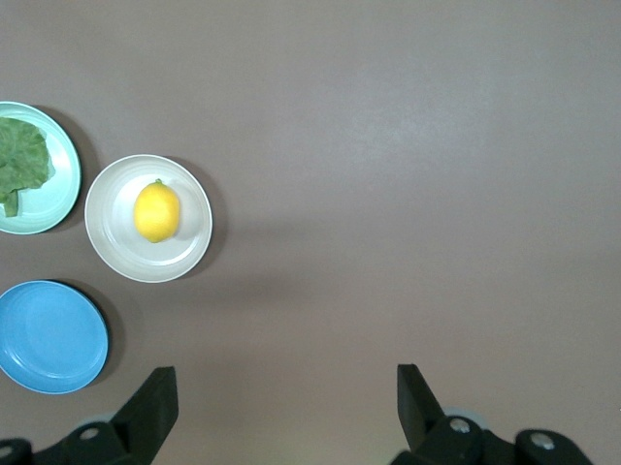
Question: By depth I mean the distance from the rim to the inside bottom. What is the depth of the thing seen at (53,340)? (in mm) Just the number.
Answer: 14

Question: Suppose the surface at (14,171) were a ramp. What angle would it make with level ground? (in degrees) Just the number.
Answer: 15

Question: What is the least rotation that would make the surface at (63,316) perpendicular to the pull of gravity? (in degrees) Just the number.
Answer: 2

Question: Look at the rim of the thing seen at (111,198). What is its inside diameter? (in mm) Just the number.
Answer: 186

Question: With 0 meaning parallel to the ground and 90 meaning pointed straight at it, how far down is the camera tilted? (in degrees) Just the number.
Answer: 80

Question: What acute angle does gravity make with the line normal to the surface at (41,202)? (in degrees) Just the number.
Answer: 2

